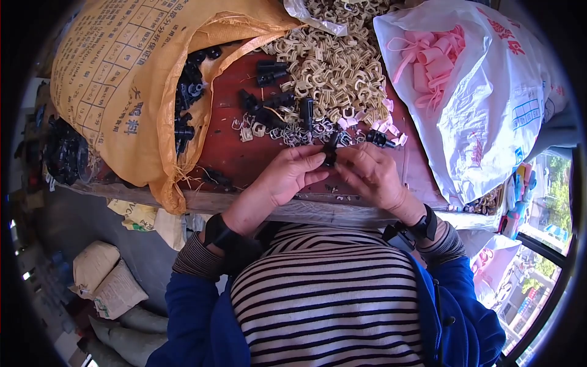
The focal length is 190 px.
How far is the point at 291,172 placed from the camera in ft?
0.84

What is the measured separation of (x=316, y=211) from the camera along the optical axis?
32.3 cm

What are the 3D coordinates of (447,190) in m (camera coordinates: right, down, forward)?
(0.345, -0.001, 0.331)

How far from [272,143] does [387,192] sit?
0.670ft

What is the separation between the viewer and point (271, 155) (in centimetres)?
32.4

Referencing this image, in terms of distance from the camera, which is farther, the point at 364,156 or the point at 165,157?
the point at 165,157

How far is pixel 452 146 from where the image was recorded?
286 mm

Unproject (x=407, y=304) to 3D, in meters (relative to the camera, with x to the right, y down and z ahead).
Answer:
(0.108, 0.111, 0.135)

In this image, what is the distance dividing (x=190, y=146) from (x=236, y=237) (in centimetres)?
20.2

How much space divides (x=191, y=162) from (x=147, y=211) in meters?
0.93

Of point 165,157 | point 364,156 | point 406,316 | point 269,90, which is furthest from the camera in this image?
point 269,90

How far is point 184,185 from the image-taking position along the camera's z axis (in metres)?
0.31

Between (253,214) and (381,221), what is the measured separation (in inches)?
9.30

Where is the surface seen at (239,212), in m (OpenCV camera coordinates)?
(-0.080, 0.031, 0.255)

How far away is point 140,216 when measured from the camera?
2.839ft

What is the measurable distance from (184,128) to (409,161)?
0.43 metres

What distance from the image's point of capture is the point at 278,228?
35.2 cm

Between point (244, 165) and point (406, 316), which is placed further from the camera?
point (244, 165)

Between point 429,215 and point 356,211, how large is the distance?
13.1 centimetres

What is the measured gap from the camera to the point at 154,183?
0.29 metres

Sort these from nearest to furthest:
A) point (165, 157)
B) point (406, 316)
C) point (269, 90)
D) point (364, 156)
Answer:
point (406, 316) → point (364, 156) → point (165, 157) → point (269, 90)

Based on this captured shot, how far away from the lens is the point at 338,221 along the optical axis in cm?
32.7

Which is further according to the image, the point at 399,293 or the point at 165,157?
the point at 165,157
